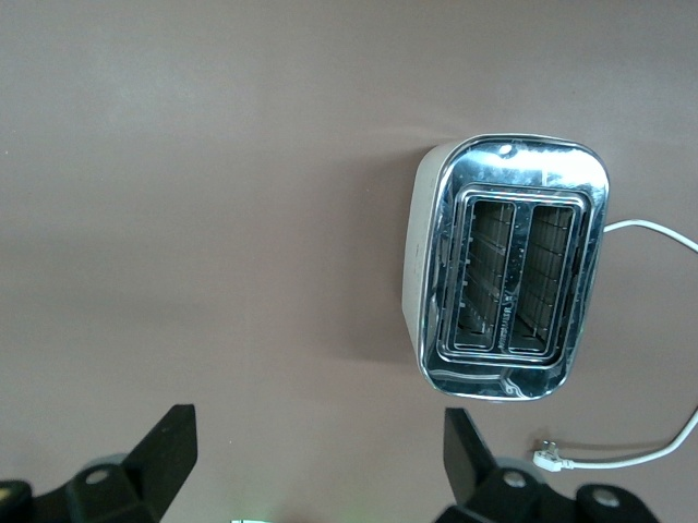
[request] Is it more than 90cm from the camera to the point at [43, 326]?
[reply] no
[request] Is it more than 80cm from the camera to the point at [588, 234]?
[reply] no
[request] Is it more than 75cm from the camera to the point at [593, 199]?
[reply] no
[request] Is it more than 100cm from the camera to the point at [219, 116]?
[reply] no
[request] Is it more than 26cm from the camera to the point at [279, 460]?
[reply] yes
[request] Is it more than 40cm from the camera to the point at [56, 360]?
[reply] yes
